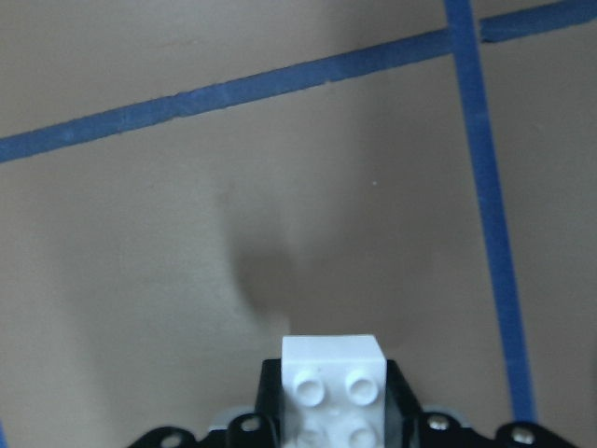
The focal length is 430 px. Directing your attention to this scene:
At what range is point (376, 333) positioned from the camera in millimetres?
187

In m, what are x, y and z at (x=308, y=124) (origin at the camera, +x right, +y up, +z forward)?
(0.003, 0.042, 0.178)

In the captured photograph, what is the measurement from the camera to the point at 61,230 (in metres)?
0.188

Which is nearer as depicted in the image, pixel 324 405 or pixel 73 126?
pixel 324 405

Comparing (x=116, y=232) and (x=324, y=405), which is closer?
(x=324, y=405)

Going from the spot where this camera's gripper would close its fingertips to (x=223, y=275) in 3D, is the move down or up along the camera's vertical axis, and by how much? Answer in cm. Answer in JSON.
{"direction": "up", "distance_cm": 3.6}

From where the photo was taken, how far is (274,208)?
18.3 centimetres

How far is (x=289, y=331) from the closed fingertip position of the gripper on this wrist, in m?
0.036

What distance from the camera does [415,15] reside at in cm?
17.1

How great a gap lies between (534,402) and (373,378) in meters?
0.099

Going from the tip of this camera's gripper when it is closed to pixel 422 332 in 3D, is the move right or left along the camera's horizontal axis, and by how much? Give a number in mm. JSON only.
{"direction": "right", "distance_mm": 40}

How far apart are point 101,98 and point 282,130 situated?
0.077 m

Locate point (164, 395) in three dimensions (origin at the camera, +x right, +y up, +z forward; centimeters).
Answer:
(-6.2, -7.7, 19.5)

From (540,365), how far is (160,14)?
217 mm

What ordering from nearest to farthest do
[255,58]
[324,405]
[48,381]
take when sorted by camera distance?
[324,405] < [255,58] < [48,381]

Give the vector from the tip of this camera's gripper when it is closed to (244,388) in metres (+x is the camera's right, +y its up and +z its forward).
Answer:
(-0.037, -0.015, 0.033)

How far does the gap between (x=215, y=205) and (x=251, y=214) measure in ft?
0.052

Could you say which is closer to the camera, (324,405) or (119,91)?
(324,405)

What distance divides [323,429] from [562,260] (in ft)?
0.400

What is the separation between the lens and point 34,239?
7.45 inches

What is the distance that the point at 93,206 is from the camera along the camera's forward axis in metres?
0.186

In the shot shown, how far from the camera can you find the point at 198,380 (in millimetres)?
194

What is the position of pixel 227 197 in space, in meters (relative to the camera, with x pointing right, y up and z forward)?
(-0.031, 0.012, 0.183)

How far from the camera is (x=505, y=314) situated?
0.603ft

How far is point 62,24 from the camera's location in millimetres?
178

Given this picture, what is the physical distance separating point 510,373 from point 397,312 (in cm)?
5.6

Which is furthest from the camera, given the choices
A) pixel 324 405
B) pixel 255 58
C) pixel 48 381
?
pixel 48 381
